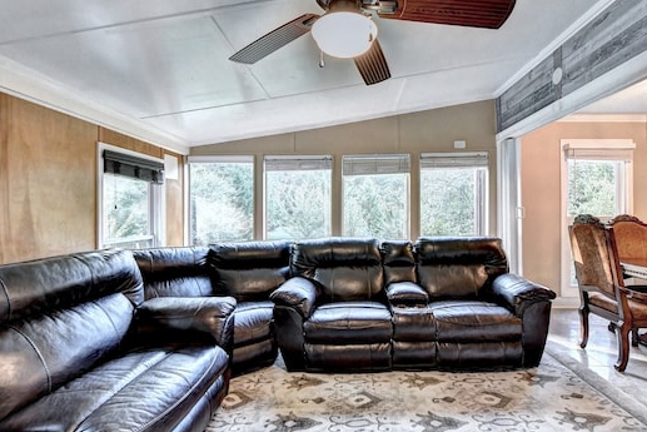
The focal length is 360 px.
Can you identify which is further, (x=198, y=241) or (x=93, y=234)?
(x=198, y=241)

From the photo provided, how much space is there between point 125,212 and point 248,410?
8.36 feet

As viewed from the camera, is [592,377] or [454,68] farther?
[454,68]

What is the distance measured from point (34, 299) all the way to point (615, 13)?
12.4ft

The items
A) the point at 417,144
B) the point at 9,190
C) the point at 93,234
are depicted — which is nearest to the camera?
the point at 9,190

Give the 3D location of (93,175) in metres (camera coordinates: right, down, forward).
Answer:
(-2.00, -0.35, 3.24)

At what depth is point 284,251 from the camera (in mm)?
3589

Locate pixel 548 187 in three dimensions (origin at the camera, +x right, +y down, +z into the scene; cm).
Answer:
(293, -37, 446)

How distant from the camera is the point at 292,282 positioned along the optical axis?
3.11m

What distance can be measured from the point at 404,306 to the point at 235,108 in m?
2.54

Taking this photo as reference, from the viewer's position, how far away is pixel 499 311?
2.71 metres

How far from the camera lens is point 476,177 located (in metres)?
4.55

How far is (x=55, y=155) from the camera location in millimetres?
2856

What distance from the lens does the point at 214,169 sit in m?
4.88

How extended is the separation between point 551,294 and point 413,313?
3.46ft

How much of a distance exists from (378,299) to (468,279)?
87 cm

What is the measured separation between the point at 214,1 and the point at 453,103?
339 centimetres

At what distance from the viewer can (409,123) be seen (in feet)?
15.1

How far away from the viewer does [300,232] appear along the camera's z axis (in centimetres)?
476

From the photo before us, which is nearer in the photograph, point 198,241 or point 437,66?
point 437,66

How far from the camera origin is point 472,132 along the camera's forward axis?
451 cm

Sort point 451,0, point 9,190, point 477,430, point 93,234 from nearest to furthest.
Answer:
point 451,0 < point 477,430 < point 9,190 < point 93,234

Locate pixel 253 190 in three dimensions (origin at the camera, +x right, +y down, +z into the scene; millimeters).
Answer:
(-918, -331, 4788)
